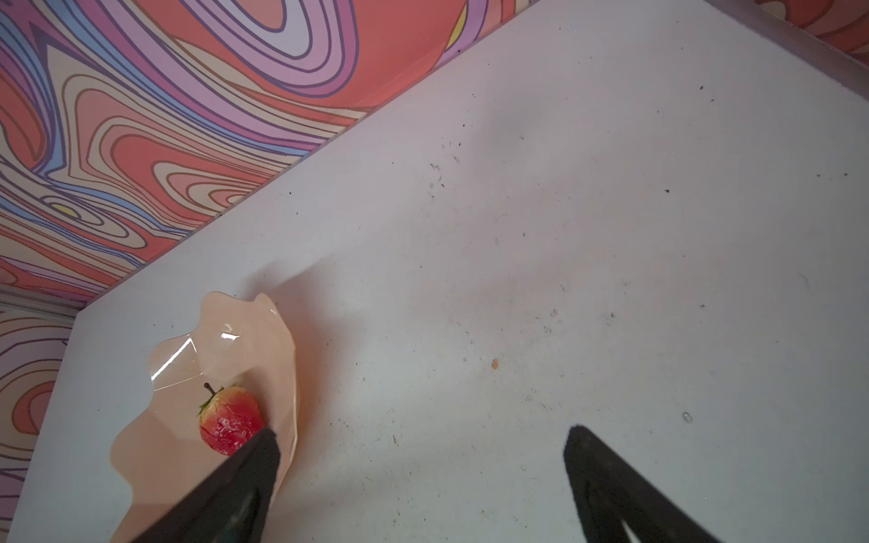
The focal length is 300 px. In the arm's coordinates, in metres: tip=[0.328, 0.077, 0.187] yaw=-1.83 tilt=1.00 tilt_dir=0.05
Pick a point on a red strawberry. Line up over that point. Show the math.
Red strawberry: pixel (231, 419)
Spot straight below the gripper: (509, 435)
Gap right in the image ≈ -0.262 m
Gap up in the image ≈ 0.014 m
Image right, in the arm's axes = (cos(yaw), sin(yaw)) = (cos(-1.83), sin(-1.83)) = (-0.256, -0.967)
Image up, in the arm's axes = (-sin(yaw), cos(yaw)) = (0.967, -0.256)
Move = gap right × image right + gap up × image up = -0.262 × (-0.256, -0.967) + 0.014 × (0.967, -0.256) = (0.081, 0.250) m
Goal = tip + move = (0.328, 0.077) + (0.081, 0.250) = (0.409, 0.327) m
Distance to move = √(0.081² + 0.250²) = 0.263 m
Lined up before moving (within 0.02 m)? 0.263 ≥ 0.02, so no
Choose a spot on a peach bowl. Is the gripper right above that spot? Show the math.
Peach bowl: pixel (240, 347)
Spot straight below the gripper: (509, 435)
Gap right in the image ≈ -0.300 m
Gap up in the image ≈ 0.088 m
Image right, in the arm's axes = (cos(yaw), sin(yaw)) = (cos(-1.83), sin(-1.83)) = (-0.256, -0.967)
Image up, in the arm's axes = (-sin(yaw), cos(yaw)) = (0.967, -0.256)
Move = gap right × image right + gap up × image up = -0.300 × (-0.256, -0.967) + 0.088 × (0.967, -0.256) = (0.162, 0.268) m
Goal = tip + move = (0.328, 0.077) + (0.162, 0.268) = (0.490, 0.345) m
Distance to move = √(0.162² + 0.268²) = 0.313 m
Lined up (within 0.02 m)? 0.313 ≥ 0.02, so no
